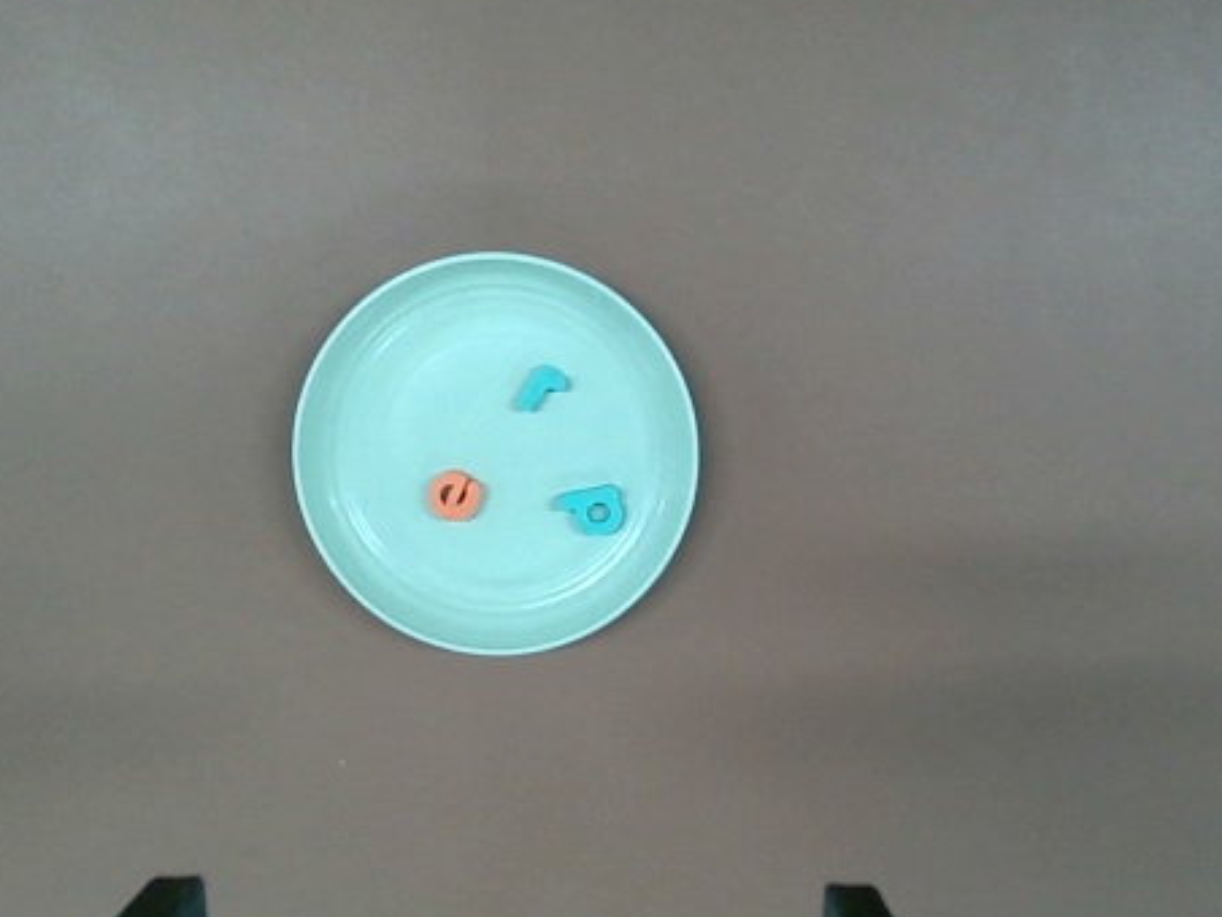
How wide should I open the fingers to get around the blue plate? Give it in cm.

Looks like 19.7 centimeters.

What depth would a depth sensor at the camera report for the blue plate? Give it in cm.

The camera is 53.1 centimeters from the blue plate.

